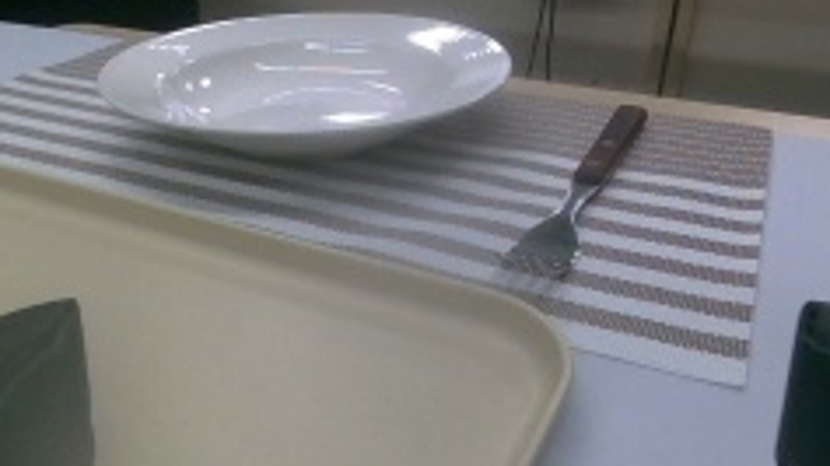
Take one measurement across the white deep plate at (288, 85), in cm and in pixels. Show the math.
Physical size ~ 19.2 cm
Opposite edges: (99, 85), (499, 85)
Apparent size = 499 - 99 = 400 px
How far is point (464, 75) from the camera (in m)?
0.395
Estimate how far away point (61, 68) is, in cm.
51.7
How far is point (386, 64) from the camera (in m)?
0.445
